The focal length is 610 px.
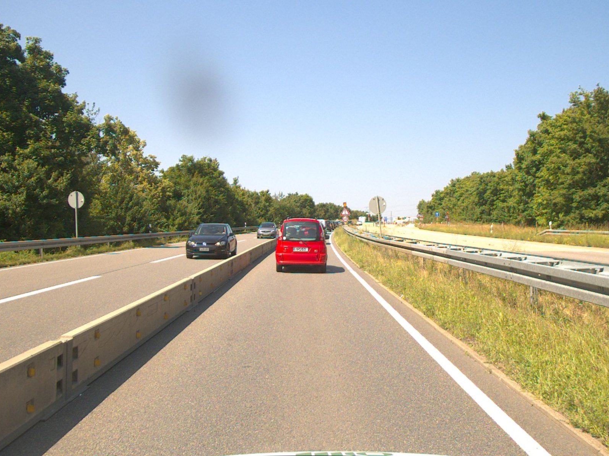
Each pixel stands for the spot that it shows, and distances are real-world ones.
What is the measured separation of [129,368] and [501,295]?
6010 mm

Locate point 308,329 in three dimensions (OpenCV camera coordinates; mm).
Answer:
(63, 1417, 9008)

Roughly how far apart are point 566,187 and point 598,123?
17.6 feet

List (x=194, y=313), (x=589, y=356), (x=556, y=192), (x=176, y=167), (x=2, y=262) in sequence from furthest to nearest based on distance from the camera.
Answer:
(x=176, y=167)
(x=556, y=192)
(x=2, y=262)
(x=194, y=313)
(x=589, y=356)

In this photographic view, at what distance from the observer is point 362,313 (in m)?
10.7

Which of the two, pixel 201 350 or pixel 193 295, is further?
pixel 193 295

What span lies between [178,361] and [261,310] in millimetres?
4165

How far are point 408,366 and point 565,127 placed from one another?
47460mm

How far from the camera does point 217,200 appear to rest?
7290cm

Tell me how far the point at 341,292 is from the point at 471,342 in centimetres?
624

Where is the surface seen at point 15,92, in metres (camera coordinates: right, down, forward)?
(-15.93, -7.12, 33.96)

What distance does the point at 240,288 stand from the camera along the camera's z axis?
1436cm

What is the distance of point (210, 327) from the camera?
911 cm

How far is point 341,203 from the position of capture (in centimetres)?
7243

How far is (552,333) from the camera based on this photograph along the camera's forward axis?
707 centimetres

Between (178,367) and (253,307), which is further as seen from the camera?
(253,307)

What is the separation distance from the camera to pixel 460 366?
6675 millimetres

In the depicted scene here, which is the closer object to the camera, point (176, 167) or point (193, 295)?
point (193, 295)

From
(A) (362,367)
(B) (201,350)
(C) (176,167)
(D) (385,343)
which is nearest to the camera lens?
(A) (362,367)

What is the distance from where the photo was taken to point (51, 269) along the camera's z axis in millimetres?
19254

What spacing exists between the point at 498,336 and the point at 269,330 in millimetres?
3273

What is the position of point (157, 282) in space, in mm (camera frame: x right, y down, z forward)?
(-3749, 1325, 15723)

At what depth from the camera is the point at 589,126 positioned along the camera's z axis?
4441 centimetres
